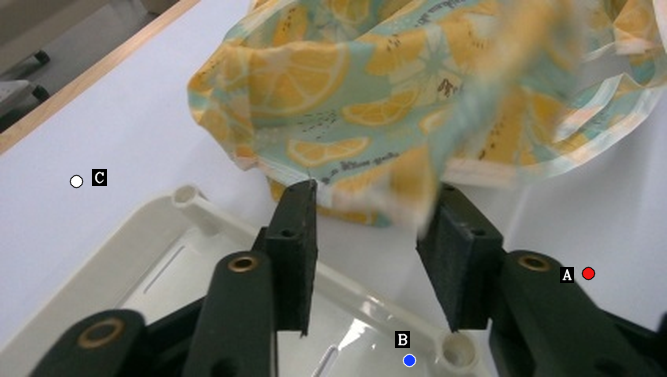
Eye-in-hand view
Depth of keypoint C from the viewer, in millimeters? Depth: 278 millimeters.
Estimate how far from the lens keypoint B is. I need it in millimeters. It's 160 millimeters away.
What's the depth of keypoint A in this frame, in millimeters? Roughly 167 millimeters from the viewpoint.
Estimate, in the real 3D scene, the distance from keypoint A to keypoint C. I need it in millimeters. Looks like 359 millimeters.
